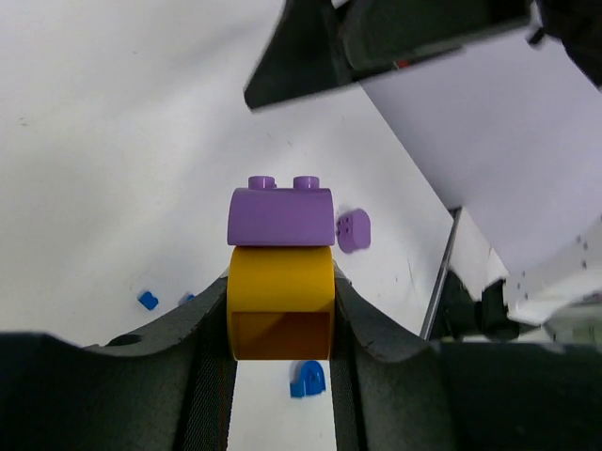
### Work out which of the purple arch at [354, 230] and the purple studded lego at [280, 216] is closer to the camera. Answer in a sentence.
The closer one is the purple studded lego.

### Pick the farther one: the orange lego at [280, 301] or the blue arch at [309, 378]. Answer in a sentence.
My answer is the blue arch.

